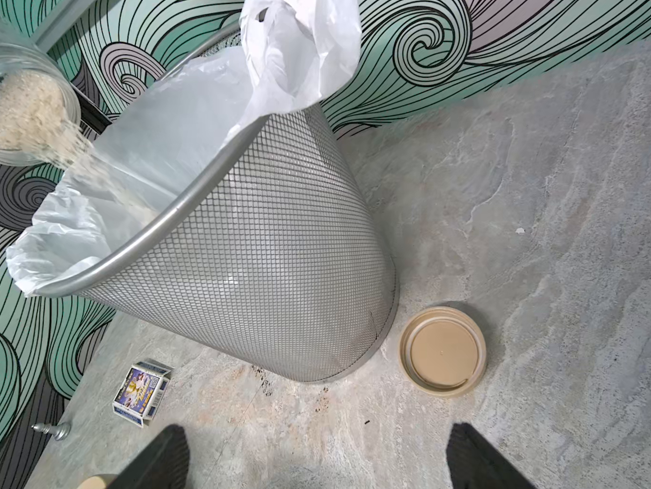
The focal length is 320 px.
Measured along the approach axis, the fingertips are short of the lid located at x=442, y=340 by 20.3 centimetres.
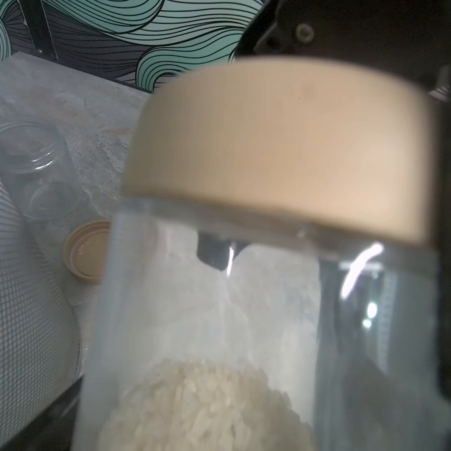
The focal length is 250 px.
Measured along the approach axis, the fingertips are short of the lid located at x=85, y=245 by 23.6 centimetres.
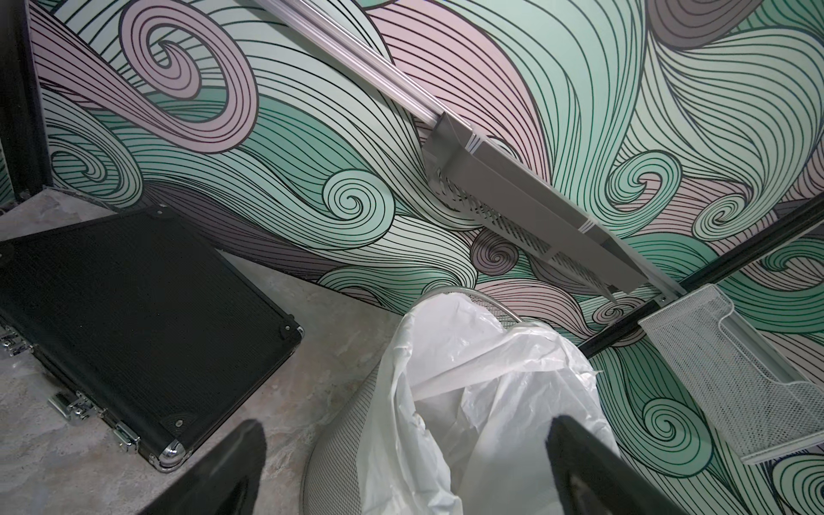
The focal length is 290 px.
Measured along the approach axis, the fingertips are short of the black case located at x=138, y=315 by 21.7 centimetres.
